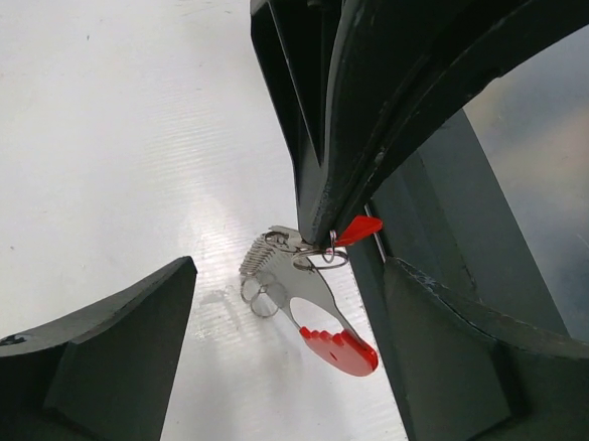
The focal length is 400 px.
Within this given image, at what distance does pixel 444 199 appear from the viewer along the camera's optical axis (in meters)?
0.37

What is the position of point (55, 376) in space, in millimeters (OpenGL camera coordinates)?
(-40, -26, -65)

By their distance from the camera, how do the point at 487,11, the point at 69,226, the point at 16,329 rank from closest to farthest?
the point at 487,11, the point at 16,329, the point at 69,226

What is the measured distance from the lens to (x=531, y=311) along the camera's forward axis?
340 mm

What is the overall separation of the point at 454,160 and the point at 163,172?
0.898ft

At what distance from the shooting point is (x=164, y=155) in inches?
13.71

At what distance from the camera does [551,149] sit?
16.01 inches

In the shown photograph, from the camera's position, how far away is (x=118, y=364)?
0.286 ft

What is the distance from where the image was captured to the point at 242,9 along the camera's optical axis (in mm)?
417

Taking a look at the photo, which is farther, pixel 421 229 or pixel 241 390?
pixel 421 229

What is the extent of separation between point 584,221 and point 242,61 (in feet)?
1.22

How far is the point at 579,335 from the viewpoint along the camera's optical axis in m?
0.34

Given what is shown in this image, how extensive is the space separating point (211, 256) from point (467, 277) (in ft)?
0.72

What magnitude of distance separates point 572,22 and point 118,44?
40.1cm

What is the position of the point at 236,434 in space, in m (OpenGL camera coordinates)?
(-0.042, -0.154, -0.282)

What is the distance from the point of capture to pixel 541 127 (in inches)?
16.32

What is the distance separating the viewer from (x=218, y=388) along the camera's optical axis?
29.1 centimetres

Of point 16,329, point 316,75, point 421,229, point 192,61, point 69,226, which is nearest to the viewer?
point 316,75

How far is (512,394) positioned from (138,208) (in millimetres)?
315

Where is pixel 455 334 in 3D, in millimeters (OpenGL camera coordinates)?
(35, -25, -87)

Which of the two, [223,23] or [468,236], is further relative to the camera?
[223,23]

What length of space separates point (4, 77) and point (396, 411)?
0.44 metres

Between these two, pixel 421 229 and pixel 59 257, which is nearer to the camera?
pixel 59 257
